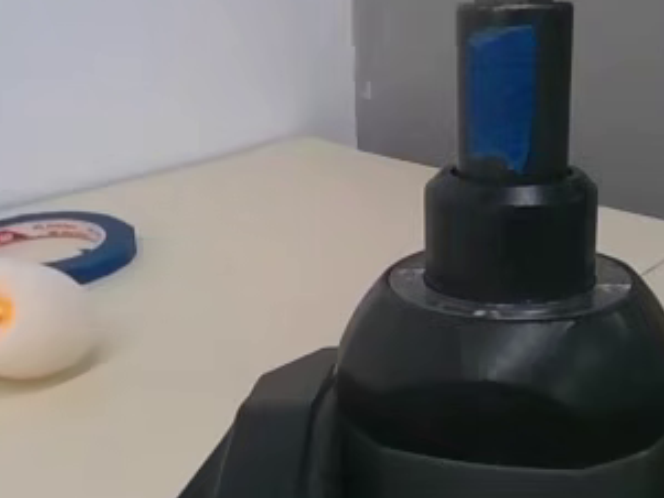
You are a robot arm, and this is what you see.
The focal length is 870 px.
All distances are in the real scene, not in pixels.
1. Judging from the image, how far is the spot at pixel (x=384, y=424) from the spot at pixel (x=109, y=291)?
approximately 43.3 cm
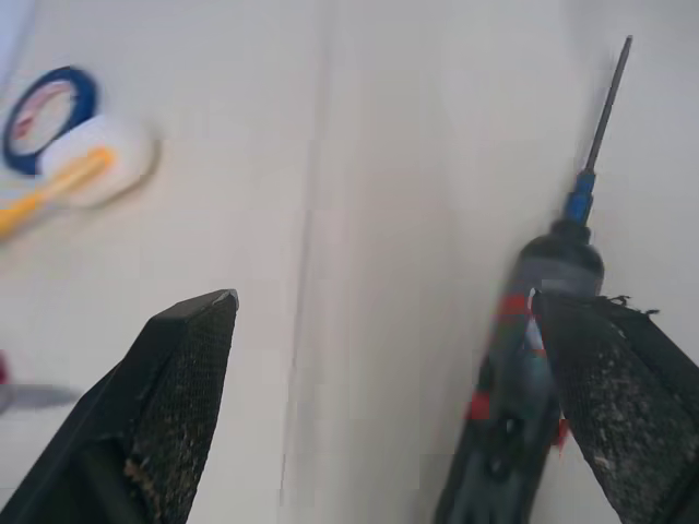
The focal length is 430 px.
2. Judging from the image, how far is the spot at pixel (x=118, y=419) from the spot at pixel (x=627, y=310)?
approximately 8.3 cm
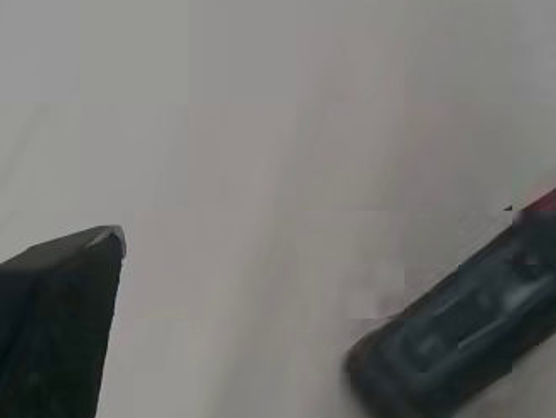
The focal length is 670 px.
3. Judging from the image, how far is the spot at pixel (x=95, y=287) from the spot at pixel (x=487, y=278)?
approximately 13.3 cm
